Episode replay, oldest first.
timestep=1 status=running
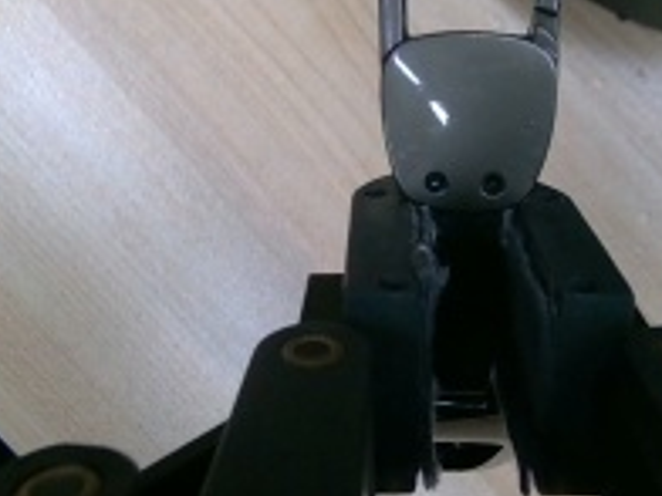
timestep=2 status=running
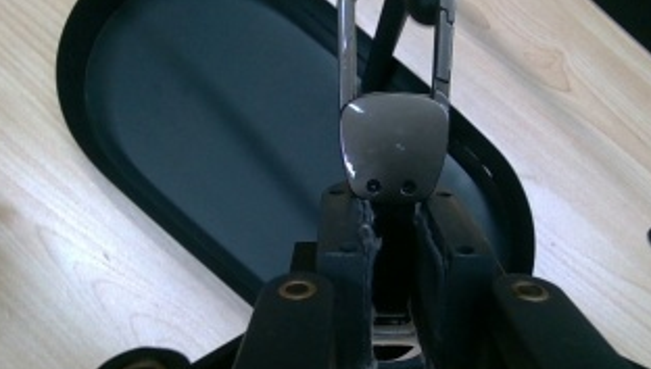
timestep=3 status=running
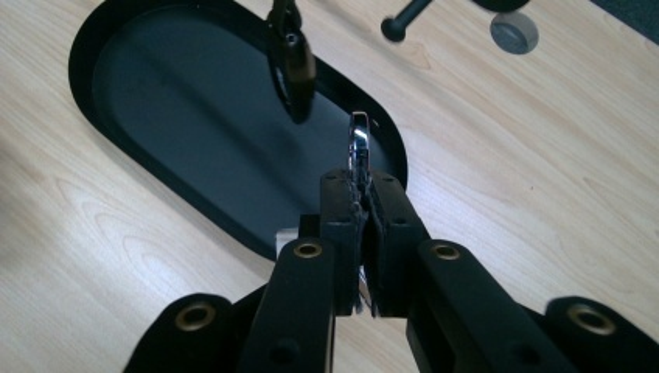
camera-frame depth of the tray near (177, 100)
11.5 inches

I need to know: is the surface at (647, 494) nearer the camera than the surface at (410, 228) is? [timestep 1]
Yes

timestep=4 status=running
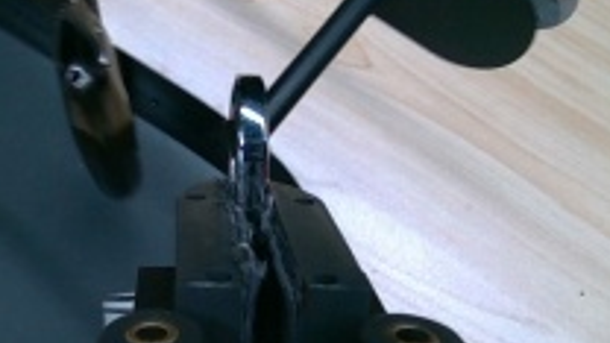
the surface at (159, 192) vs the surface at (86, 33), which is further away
The surface at (159, 192)

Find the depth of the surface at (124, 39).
12.0 inches

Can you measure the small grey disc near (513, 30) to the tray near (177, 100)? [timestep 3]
12.9 inches

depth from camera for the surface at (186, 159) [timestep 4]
11.4 inches

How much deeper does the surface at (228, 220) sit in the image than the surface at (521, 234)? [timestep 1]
4.3 inches

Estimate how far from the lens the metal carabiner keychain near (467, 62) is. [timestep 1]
3.2 inches

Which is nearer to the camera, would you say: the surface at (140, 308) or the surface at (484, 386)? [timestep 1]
The surface at (484, 386)

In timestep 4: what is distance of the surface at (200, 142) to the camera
11.5 inches

